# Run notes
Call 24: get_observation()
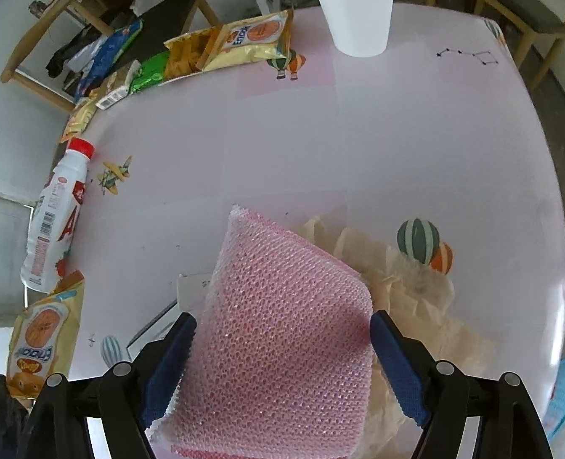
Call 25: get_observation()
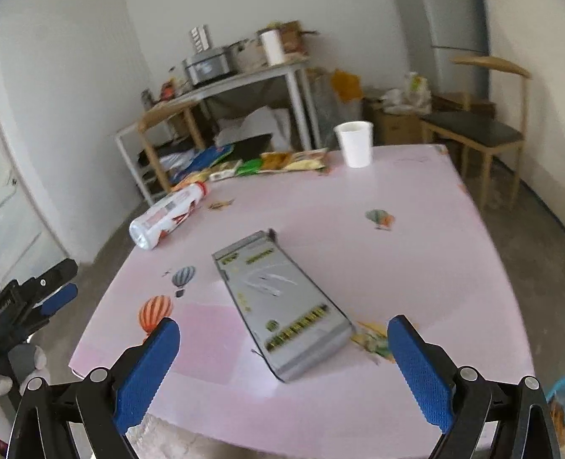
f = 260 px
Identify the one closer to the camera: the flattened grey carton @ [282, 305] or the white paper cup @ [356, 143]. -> Going with the flattened grey carton.
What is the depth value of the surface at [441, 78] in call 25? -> Depth: 131 cm.
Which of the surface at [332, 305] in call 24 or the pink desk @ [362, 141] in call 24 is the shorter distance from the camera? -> Closer: the surface at [332, 305] in call 24
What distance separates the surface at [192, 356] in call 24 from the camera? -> Somewhere near 9 cm.
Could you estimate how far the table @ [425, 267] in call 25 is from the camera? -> Roughly 26 cm from the viewpoint.
